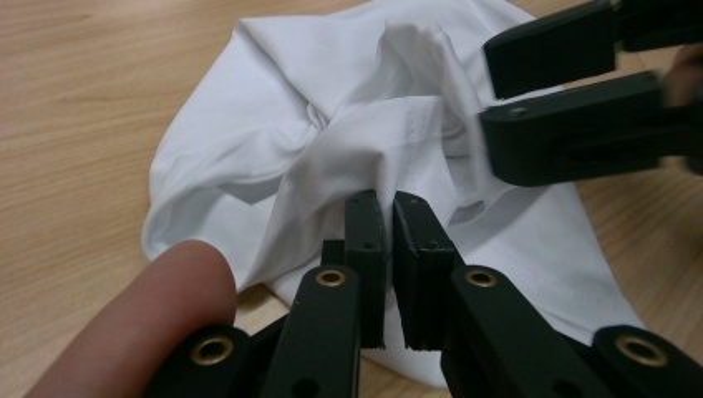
Comparing point (657,103) with point (466,174), the object at greater depth is point (466,174).
The z-distance from the camera to point (397,183) is 9 centimeters.
Out of point (27,73) and point (407,373), closest to the camera is point (407,373).
In this image, the depth of point (450,95) is roughly 10 centimeters.
From the look of it, point (596,105) is 8 centimeters from the camera.
